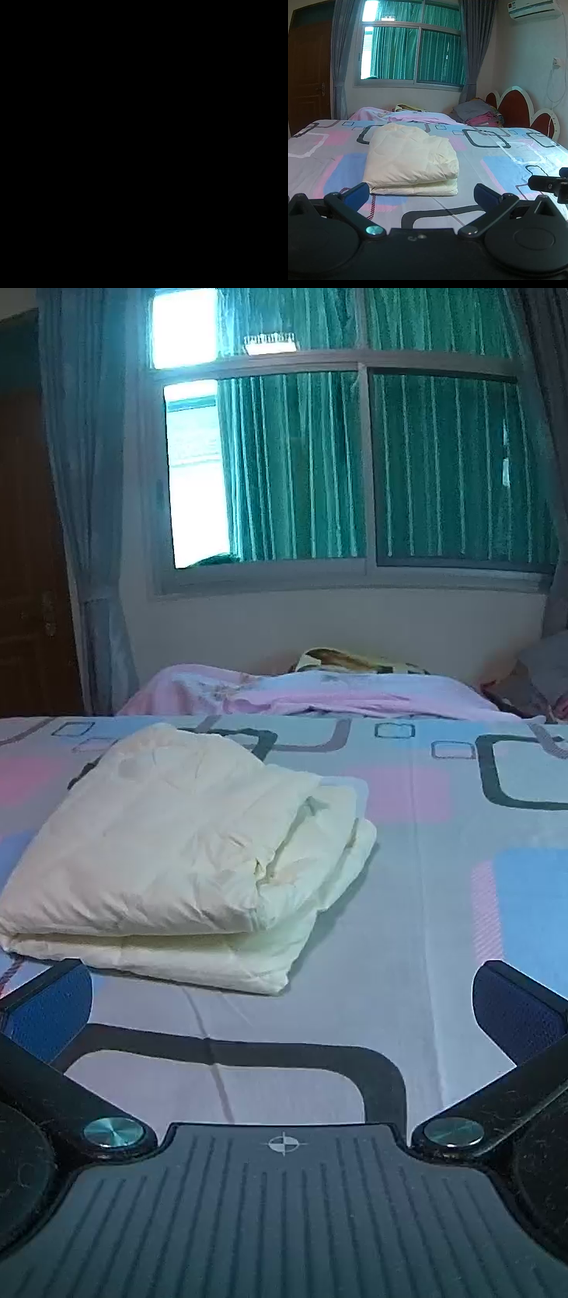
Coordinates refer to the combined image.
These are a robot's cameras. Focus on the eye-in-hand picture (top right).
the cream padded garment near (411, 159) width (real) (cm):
27.3
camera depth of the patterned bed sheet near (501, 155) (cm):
68.6
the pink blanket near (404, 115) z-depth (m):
1.254
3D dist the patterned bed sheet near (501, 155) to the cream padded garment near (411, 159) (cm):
46.6
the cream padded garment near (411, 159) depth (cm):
43.1
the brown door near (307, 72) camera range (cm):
173.4
